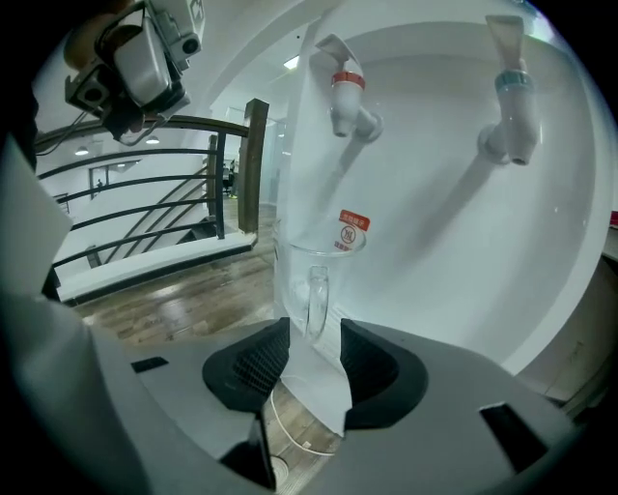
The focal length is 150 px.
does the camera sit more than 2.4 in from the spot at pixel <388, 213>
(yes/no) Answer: Yes
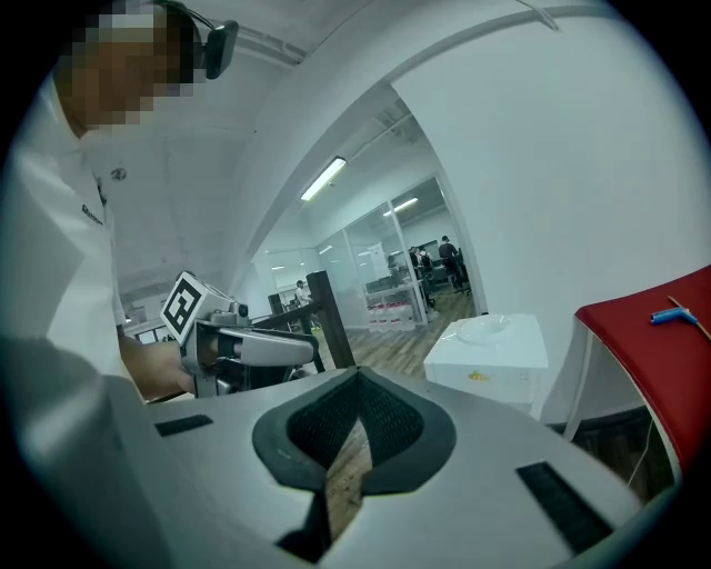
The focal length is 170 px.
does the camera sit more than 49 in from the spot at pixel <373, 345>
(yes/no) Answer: Yes
